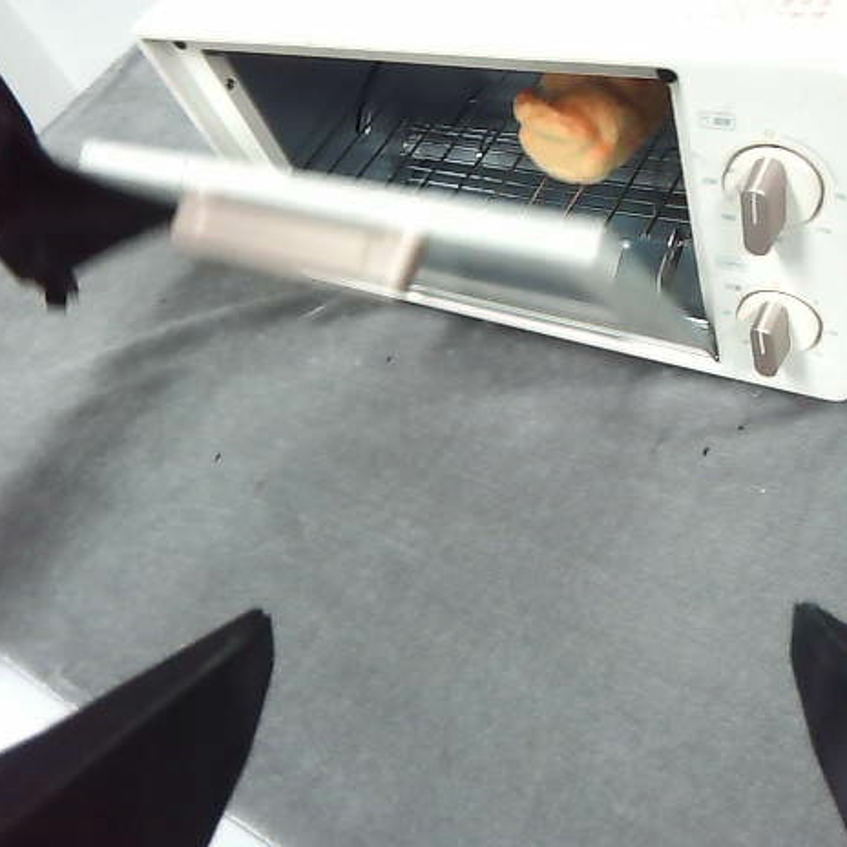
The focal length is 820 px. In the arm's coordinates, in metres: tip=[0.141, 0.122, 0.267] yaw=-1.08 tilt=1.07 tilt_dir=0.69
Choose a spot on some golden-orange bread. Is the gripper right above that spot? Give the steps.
Golden-orange bread: pixel (583, 123)
Spot straight below the gripper: below the image
Offset right in the image ≈ -0.011 m
Offset up in the image ≈ 0.300 m
Image right, in the arm's axes = (cos(yaw), sin(yaw)) = (cos(-1.08), sin(-1.08)) = (0.471, -0.882)
Image up, in the arm's axes = (-sin(yaw), cos(yaw)) = (0.882, 0.471)
Move = offset right * image right + offset up * image up = -0.011 * (0.471, -0.882) + 0.300 * (0.882, 0.471) = (0.259, 0.151) m
New position = tip + move = (0.141, 0.122) + (0.259, 0.151) = (0.400, 0.273) m
Length of the move = sqrt(0.259^2 + 0.151^2) = 0.300 m
Lined up (within 0.02 m)? 0.300 >= 0.02, so no
